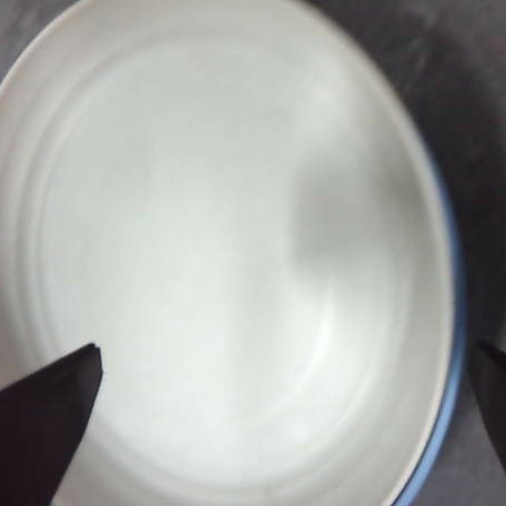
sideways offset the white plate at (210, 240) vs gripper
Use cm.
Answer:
Left: 3.1 centimetres
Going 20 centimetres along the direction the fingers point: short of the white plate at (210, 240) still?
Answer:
No
